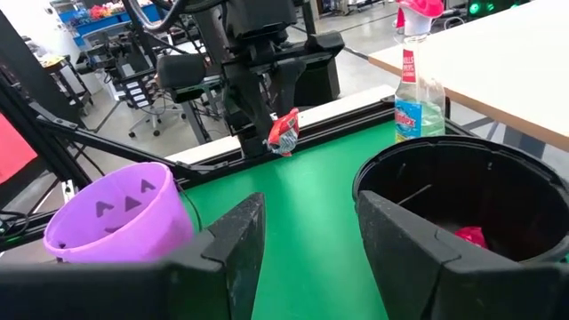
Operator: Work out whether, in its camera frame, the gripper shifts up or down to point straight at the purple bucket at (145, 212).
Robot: down
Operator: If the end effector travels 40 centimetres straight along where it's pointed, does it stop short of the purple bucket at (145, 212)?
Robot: no
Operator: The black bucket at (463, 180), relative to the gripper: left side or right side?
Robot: right
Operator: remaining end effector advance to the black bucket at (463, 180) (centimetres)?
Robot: approx. 21.3 centimetres
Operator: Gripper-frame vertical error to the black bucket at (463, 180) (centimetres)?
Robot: 8.9 centimetres down
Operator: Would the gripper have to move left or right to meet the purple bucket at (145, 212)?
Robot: left
